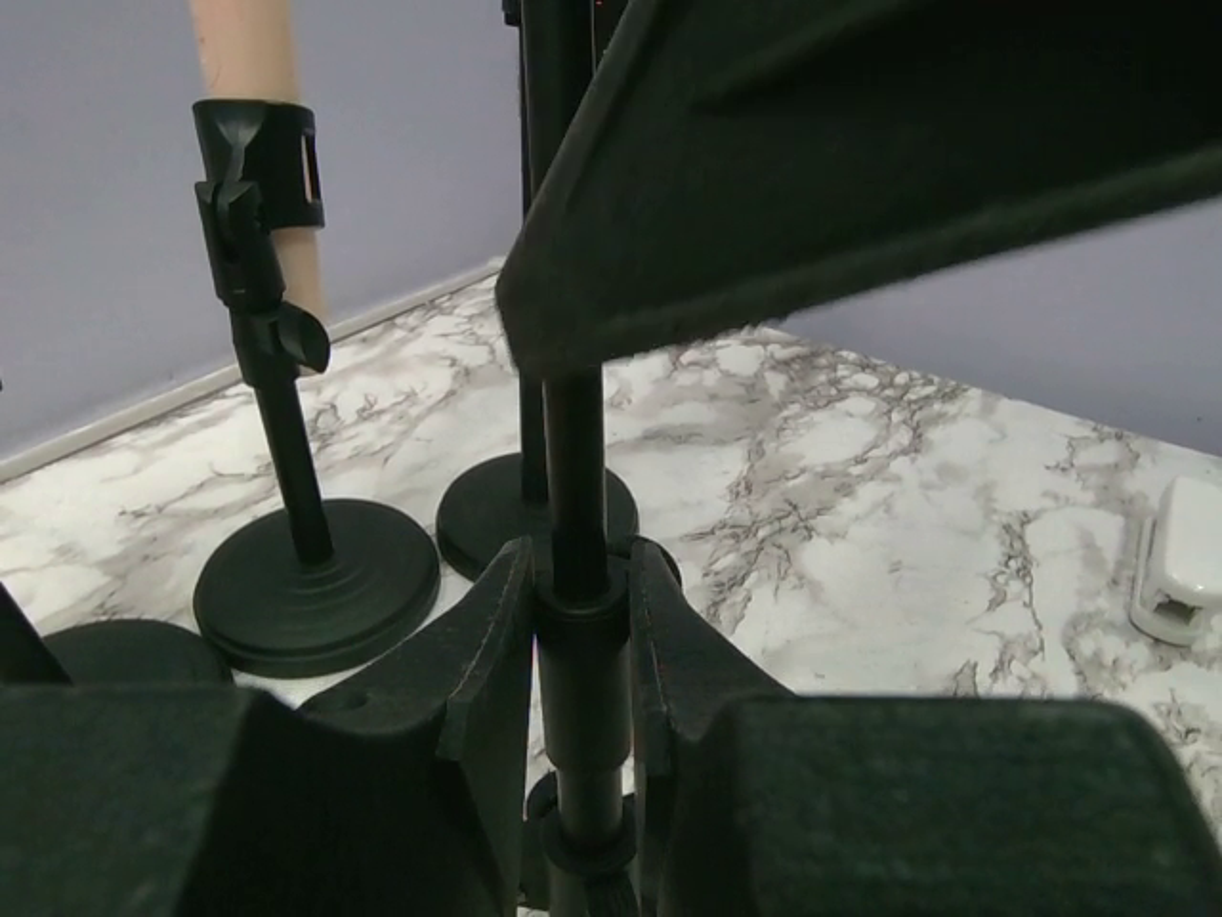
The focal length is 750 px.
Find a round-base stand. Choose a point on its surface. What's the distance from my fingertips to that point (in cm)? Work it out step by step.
Where the fingertips would meet: pixel (583, 562), depth ≈ 14.9 cm
Round-base stand: pixel (287, 619), depth ≈ 31.6 cm
Forward = object depth - fingertip depth = 31.6 - 14.9 = 16.7 cm
Right of the fingertips ≈ -13.3 cm
Down from the fingertips ≈ 4.6 cm
Distance = √(forward² + right² + down²) = √(16.7² + (-13.3)² + 4.6²) = 21.8 cm
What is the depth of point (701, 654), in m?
0.091
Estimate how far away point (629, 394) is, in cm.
50.2
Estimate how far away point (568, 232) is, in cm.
8.5
